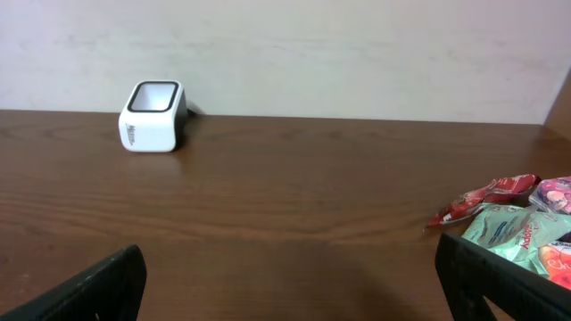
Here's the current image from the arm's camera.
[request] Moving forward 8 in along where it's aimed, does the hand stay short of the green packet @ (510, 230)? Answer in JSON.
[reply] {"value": false}
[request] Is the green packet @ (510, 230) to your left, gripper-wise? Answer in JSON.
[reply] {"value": false}
